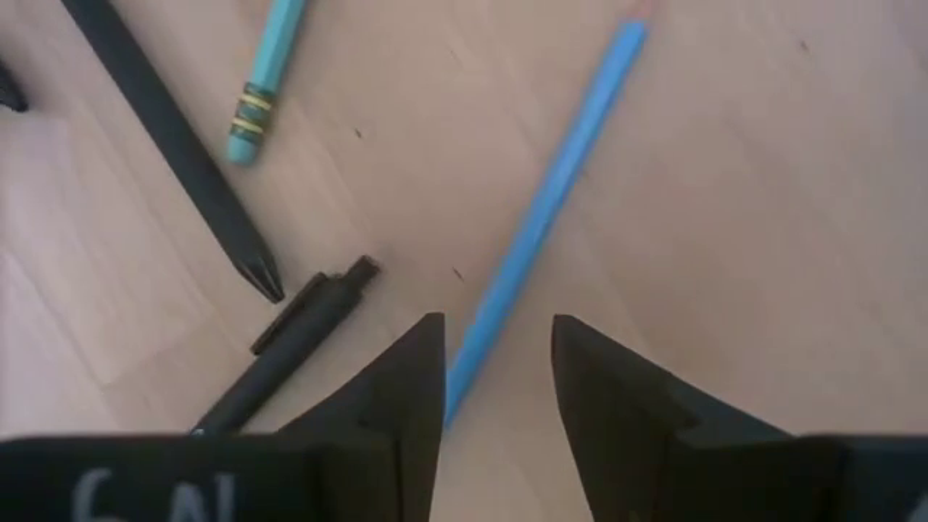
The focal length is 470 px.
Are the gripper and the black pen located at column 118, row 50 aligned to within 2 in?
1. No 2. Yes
1
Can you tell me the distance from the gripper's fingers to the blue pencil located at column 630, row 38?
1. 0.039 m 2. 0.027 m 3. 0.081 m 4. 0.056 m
3
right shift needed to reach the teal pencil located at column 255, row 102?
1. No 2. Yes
1
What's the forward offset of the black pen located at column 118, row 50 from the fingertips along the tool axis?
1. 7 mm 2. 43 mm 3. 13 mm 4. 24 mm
2
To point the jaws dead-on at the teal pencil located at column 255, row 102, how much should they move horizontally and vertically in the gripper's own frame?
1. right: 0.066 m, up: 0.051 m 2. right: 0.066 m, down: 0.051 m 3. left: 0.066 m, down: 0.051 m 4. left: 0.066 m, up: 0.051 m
4
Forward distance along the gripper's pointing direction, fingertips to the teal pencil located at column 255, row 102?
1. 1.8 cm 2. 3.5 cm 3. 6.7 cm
2
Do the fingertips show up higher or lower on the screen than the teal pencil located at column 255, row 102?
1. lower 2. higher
1
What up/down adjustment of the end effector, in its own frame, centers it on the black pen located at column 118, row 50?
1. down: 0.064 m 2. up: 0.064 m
2
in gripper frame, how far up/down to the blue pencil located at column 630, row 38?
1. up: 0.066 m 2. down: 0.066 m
1
